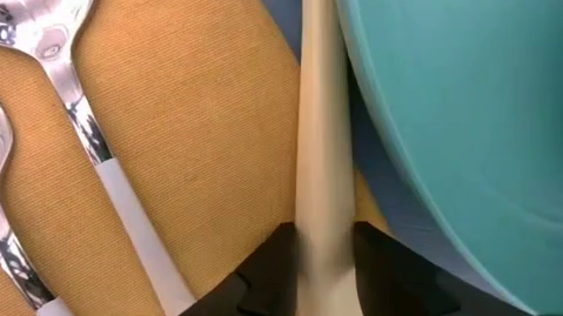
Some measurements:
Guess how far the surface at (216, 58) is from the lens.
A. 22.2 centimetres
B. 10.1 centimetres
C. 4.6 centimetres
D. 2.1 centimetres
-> B
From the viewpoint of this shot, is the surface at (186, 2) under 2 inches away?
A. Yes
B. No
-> B
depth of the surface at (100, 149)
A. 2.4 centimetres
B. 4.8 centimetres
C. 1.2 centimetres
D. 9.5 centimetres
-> D
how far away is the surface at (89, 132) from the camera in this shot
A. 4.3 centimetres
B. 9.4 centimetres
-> B
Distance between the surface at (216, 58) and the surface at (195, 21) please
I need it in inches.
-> 0.4 inches
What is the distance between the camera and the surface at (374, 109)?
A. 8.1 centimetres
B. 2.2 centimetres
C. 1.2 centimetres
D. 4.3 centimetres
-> A
